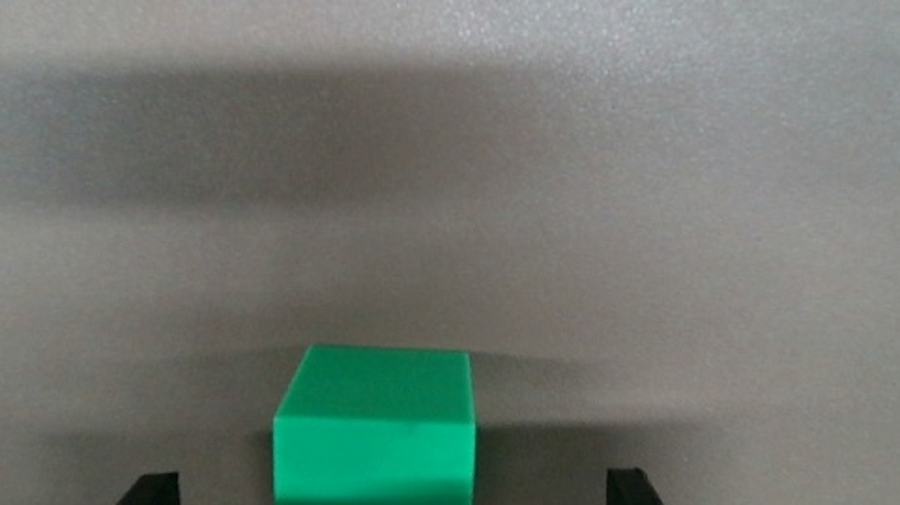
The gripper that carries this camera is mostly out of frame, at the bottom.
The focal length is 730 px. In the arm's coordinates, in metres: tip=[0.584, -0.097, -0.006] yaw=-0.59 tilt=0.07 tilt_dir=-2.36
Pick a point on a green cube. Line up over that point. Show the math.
Green cube: at (377, 470)
Going straight down, the gripper lands at: (394, 483)
Error right in the picture ≈ 0.000 m
Error up in the picture ≈ 0.023 m
Picture right, in the arm's axes = (cos(yaw), sin(yaw)) = (cos(-0.59), sin(-0.59)) = (0.831, -0.556)
Picture up, in the arm's axes = (-sin(yaw), cos(yaw)) = (0.556, 0.831)
Move = error right * picture right + error up * picture up = 0.000 * (0.831, -0.556) + 0.023 * (0.556, 0.831) = (0.013, 0.019) m
Goal = tip + move = (0.584, -0.097) + (0.013, 0.019) = (0.597, -0.078) m
Distance to move = sqrt(0.013^2 + 0.019^2) = 0.023 m
Lined up before moving (within 0.02 m)? 0.023 >= 0.02, so no
